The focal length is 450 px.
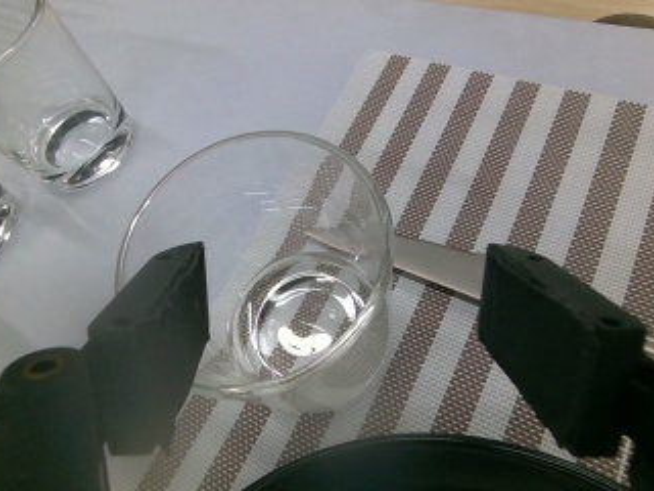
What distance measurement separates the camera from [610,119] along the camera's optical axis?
0.672ft

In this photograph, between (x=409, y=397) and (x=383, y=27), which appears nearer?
(x=409, y=397)

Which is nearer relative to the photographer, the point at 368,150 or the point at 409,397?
the point at 409,397

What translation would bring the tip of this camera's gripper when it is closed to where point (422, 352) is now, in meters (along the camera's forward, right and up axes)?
(0.062, 0.033, -0.036)

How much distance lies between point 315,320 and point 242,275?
4.2 centimetres

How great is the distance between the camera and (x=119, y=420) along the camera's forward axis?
67 mm

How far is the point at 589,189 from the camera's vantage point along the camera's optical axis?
192 mm

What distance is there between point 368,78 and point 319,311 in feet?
0.439

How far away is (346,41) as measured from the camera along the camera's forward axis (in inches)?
10.25

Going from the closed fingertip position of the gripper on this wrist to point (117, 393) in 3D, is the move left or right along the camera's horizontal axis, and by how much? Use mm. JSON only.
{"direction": "left", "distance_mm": 36}

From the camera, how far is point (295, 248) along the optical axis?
0.205 m

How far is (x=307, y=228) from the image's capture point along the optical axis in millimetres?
209

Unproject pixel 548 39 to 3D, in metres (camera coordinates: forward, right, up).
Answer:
(0.232, 0.114, 0.106)

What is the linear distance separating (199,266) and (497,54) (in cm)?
21.1

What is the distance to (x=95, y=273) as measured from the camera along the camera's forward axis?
0.221m

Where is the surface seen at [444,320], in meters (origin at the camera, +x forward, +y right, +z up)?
(0.179, 0.046, -0.030)

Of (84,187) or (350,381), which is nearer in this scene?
(350,381)

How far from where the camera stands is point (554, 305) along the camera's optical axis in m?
0.076

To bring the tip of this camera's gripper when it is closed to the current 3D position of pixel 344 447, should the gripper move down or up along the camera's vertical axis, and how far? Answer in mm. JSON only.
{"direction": "down", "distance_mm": 57}

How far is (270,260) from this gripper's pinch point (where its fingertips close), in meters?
0.097

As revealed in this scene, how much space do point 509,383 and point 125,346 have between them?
0.143m

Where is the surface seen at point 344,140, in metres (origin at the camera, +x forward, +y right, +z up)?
(0.229, 0.009, 0.054)

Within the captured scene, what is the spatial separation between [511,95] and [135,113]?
0.704ft

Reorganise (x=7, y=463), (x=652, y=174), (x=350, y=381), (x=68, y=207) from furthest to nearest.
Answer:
(x=68, y=207)
(x=652, y=174)
(x=350, y=381)
(x=7, y=463)

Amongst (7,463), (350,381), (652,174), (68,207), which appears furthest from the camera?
(68,207)

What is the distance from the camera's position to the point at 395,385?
0.171 metres

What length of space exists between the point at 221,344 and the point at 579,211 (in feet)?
0.528
